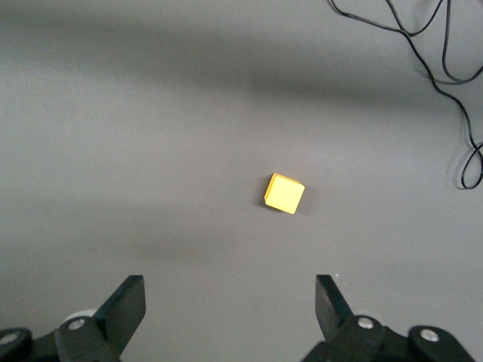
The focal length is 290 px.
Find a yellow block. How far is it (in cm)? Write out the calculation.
Position in the image: (284, 194)
Edges: (277, 209), (289, 178)
Size in pixels = sqrt((289 - 277)^2 + (209 - 178)^2) = 33 px
True size ≈ 5.5 cm
Depth = focal length * true size / size in pixels = 290 * 5.5 / 33 = 48.3 cm
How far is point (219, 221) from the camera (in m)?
0.53
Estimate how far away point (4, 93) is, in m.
0.50
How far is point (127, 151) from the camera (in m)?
0.52
